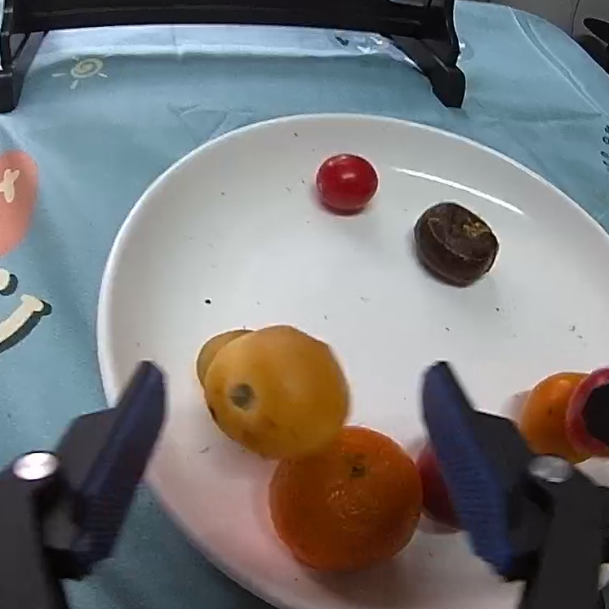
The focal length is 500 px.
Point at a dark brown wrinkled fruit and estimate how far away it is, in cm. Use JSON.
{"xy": [454, 243], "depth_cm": 22.6}
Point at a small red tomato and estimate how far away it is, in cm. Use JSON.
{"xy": [347, 183], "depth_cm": 24.5}
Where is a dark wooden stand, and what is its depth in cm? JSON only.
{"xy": [226, 0], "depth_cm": 35.4}
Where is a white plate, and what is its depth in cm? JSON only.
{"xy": [291, 277], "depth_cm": 22.4}
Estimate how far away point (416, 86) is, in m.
0.394
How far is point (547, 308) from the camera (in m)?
0.233
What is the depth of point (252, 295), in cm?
21.3
